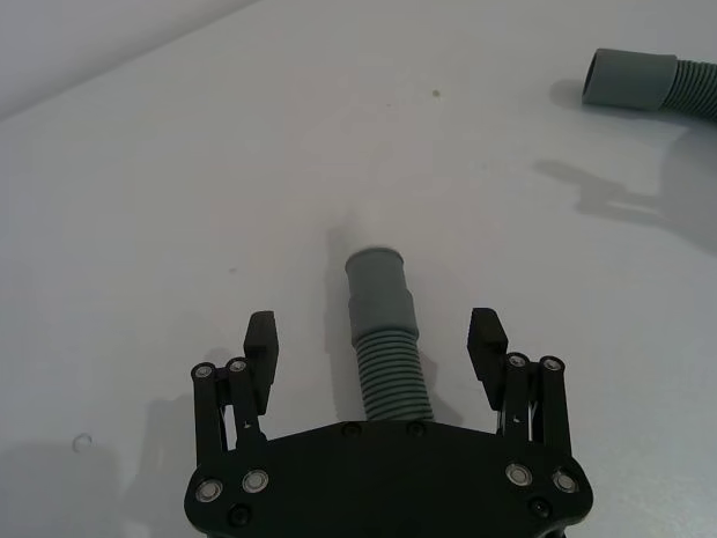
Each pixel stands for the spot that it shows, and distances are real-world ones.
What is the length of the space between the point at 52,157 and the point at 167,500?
0.164 meters

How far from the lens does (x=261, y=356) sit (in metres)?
0.144

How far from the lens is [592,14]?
31.6cm

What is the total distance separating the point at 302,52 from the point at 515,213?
153mm

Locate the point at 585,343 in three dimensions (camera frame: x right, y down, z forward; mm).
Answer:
(91, 30, 181)

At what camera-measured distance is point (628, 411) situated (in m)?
0.168

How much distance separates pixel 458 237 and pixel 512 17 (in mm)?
193

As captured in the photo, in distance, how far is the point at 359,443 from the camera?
0.334 feet

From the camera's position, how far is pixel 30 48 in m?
0.254

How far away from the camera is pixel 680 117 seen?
265mm

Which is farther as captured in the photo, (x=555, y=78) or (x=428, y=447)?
(x=555, y=78)

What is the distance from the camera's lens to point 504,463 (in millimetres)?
97

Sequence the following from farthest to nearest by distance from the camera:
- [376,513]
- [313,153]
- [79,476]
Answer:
[313,153] > [79,476] > [376,513]

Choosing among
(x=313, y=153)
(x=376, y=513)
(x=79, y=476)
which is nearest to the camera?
(x=376, y=513)

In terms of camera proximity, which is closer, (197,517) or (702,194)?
(197,517)

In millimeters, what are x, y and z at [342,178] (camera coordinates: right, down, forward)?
(-7, -43, 216)

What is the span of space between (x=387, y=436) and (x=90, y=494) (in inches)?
4.23

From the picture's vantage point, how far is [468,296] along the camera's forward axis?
0.188 m

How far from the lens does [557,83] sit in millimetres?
269

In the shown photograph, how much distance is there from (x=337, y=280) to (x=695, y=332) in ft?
0.497

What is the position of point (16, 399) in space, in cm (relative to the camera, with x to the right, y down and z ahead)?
(-11.9, 4.6, 15.7)

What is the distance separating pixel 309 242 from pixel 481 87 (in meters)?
0.145

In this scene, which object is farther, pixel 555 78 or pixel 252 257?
pixel 555 78
